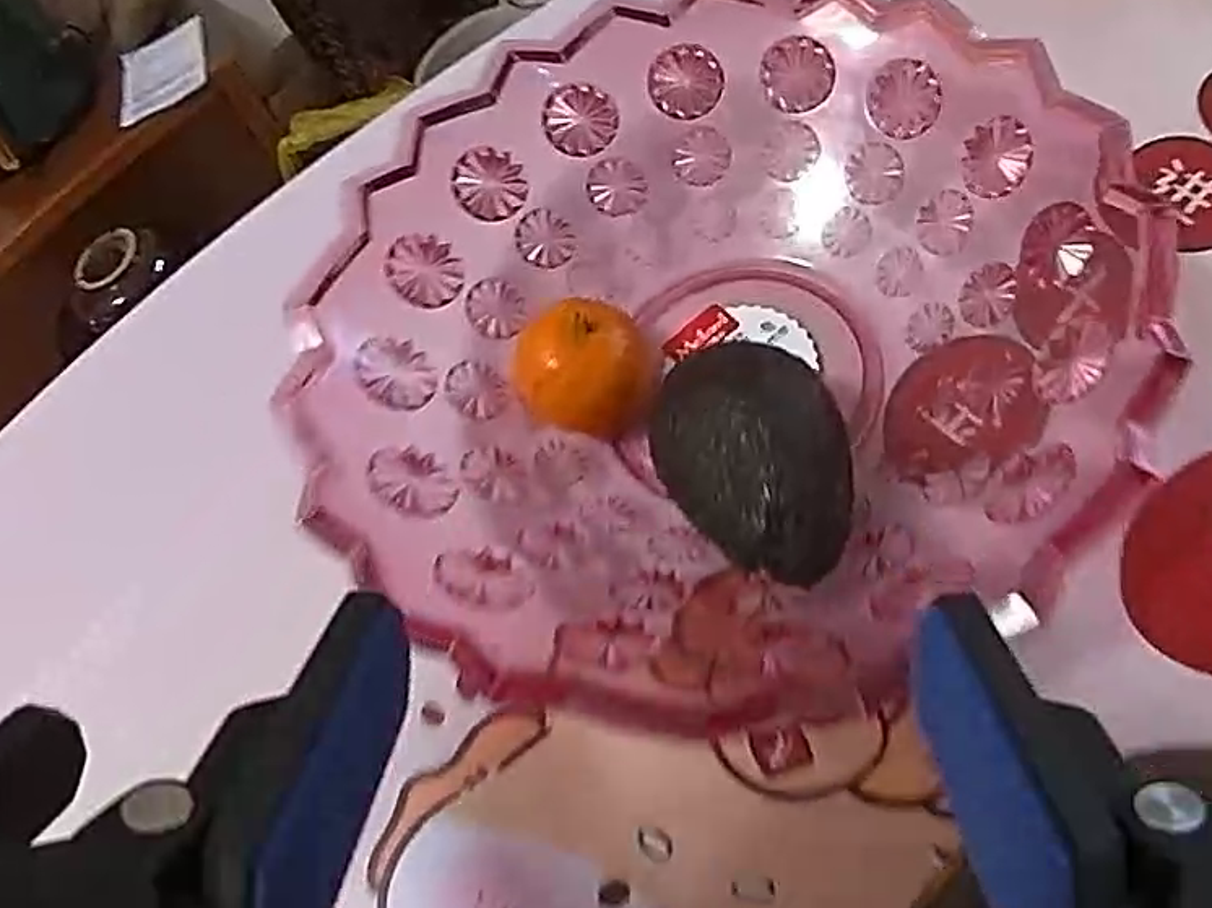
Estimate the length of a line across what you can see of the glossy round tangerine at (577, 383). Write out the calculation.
True size ≈ 4.4 cm
Endpoints: (565, 431), (600, 300)
Apparent size = √((600 − 565)² + (431 − 300)²) = 136 px
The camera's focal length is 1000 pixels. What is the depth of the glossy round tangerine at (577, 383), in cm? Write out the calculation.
Depth = focal length × true size / apparent size = 1000 × 4.4 / 136 = 32.4 cm
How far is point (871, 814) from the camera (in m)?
0.256
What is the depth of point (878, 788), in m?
0.259
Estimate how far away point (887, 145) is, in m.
0.349
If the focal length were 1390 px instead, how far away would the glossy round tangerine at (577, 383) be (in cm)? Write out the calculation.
Depth = focal length × true size / apparent size = 1390 × 4.4 / 136 = 45.0 cm
